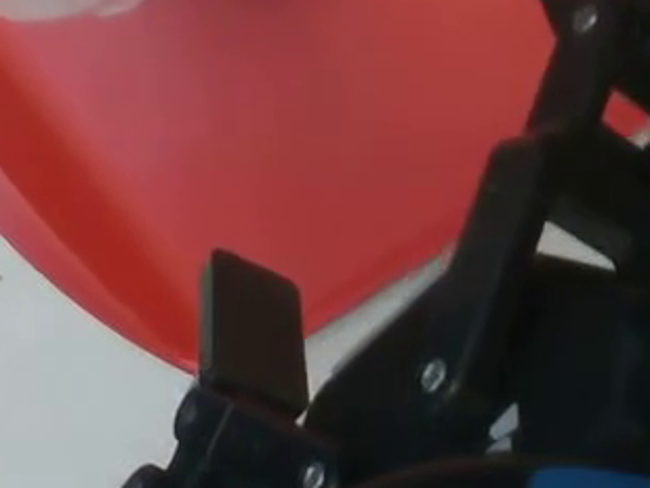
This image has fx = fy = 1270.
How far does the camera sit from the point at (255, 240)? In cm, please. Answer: about 52.3 cm
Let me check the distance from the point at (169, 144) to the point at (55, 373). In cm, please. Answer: about 13.4 cm
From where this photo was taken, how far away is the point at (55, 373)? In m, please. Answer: about 0.584 m
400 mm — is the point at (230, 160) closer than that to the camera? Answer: nope
